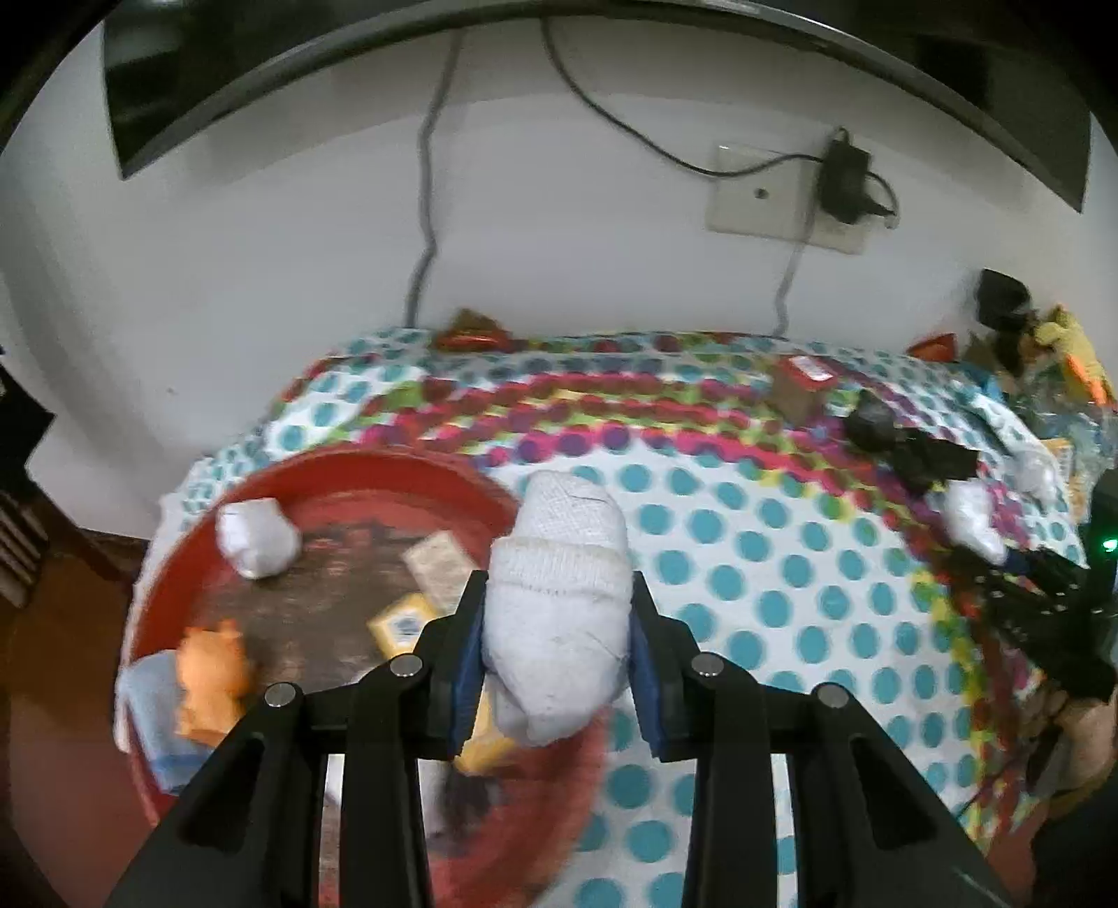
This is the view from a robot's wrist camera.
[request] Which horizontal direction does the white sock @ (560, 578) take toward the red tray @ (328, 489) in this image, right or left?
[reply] Left
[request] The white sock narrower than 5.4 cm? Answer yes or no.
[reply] Yes
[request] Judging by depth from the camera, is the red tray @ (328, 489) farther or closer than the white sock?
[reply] Farther
